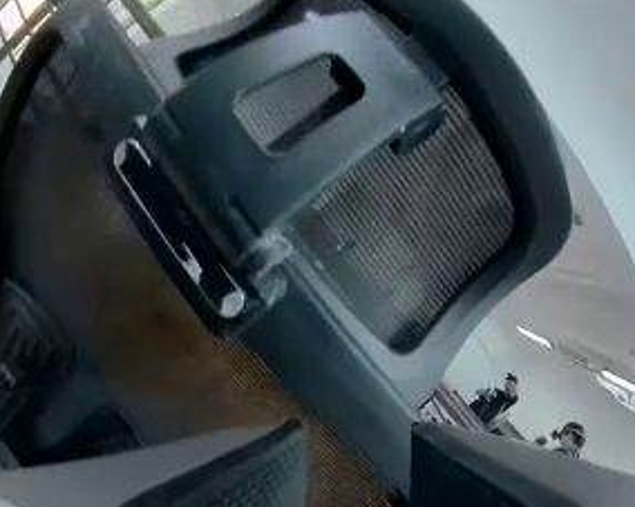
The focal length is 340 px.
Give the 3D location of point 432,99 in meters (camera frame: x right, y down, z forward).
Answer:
(0.050, -0.069, 0.136)

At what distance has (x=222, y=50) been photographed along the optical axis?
0.241m

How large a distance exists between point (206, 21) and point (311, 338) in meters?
6.935

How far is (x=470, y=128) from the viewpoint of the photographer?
0.177 m

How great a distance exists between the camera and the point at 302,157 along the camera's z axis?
12.6 cm

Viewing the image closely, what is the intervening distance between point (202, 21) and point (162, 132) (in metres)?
6.936

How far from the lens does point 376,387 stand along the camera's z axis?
0.176 meters

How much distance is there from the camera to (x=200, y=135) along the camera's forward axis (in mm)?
127

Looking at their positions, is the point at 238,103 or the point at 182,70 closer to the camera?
the point at 238,103

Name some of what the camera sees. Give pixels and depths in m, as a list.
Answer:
- chair (231, 193): 0.127 m

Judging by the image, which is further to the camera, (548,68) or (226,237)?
(548,68)

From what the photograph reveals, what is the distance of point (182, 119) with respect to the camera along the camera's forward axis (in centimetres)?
12.7

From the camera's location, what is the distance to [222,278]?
140 mm

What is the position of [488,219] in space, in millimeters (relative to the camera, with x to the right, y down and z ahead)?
(107, -22, 195)

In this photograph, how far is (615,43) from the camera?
1.154m

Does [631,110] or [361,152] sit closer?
[361,152]

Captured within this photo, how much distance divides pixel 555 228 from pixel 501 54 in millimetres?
106

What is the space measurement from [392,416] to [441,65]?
0.201 metres
